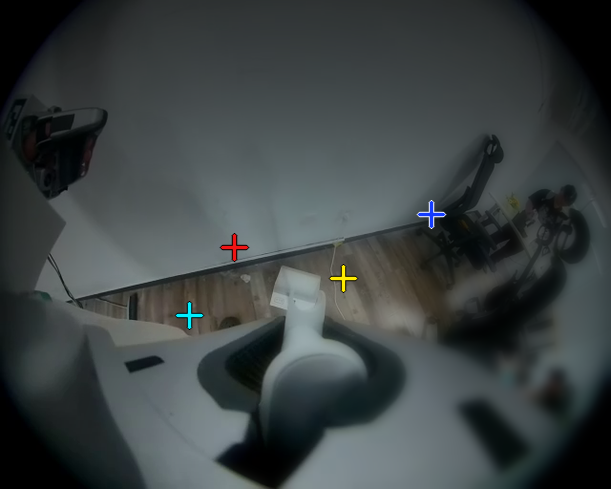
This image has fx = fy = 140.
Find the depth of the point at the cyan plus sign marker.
74 cm
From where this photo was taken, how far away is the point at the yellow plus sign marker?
99 cm
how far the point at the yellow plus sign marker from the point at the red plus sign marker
74 cm
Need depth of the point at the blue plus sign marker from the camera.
122 cm
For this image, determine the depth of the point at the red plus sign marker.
77 cm
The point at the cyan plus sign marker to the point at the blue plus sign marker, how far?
228 cm
